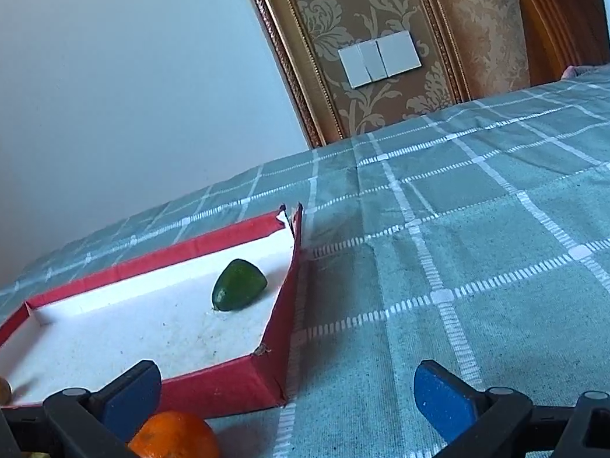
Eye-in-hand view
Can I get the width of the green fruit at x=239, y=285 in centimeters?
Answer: Around 2.9 centimeters.
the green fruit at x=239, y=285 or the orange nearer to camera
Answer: The orange.
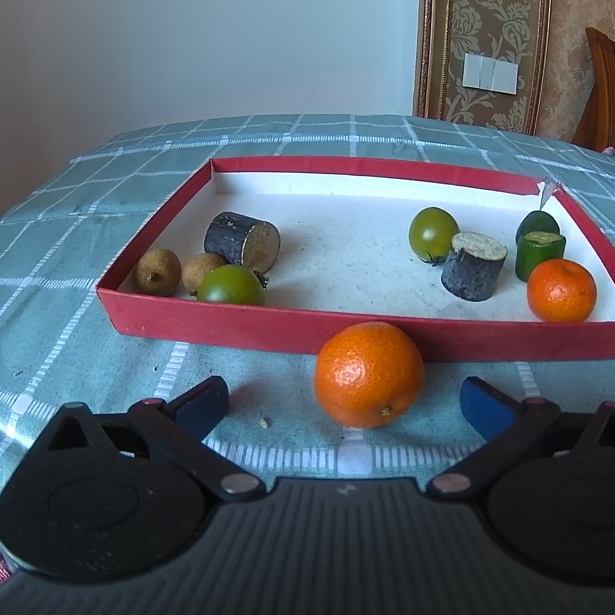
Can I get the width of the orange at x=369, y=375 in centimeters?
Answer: Around 4.2 centimeters.
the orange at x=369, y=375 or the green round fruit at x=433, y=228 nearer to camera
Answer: The orange.
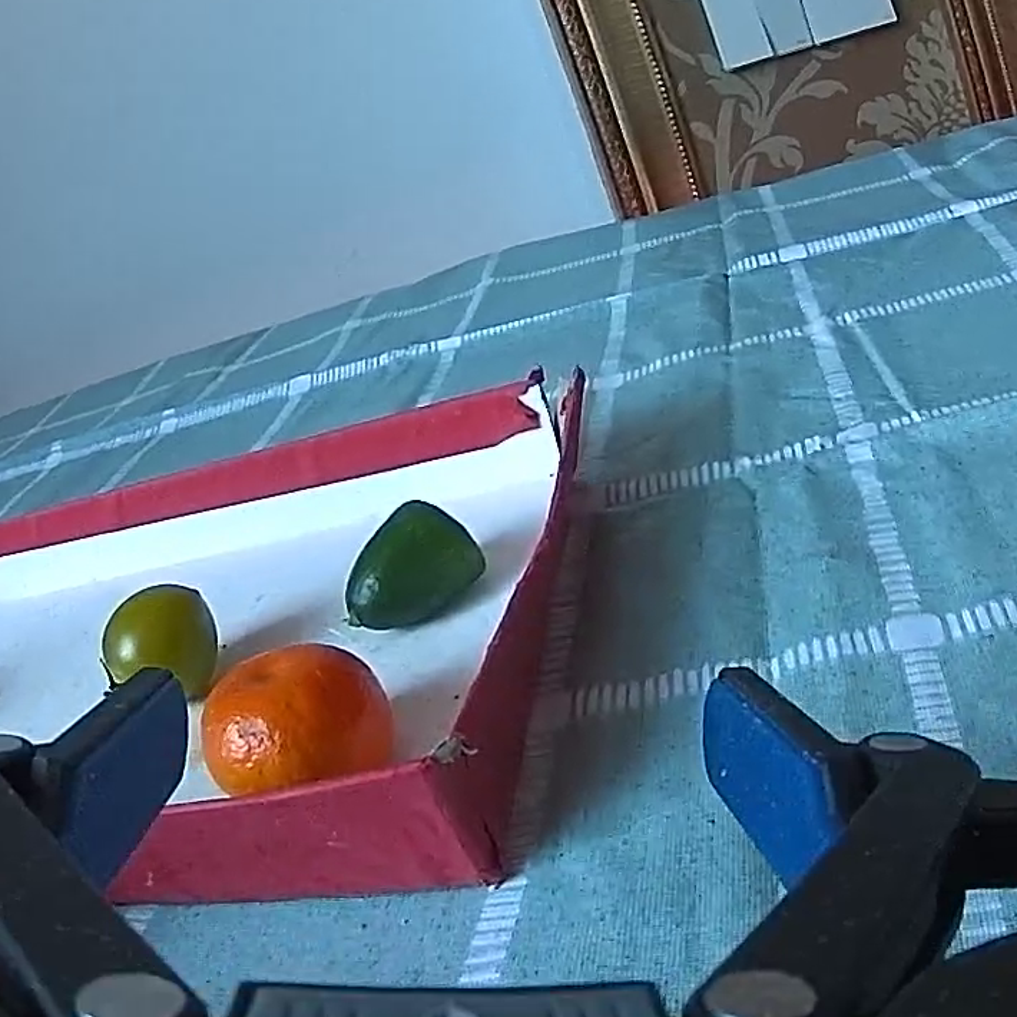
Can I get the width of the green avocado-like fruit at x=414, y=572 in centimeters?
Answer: Around 4.0 centimeters.
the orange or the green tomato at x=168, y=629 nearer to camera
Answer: The orange.
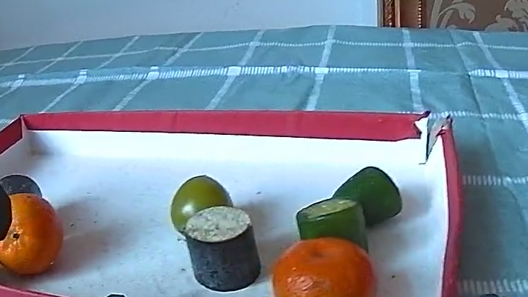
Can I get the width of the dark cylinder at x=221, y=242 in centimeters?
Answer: Around 3.1 centimeters.
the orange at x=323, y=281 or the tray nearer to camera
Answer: The orange.
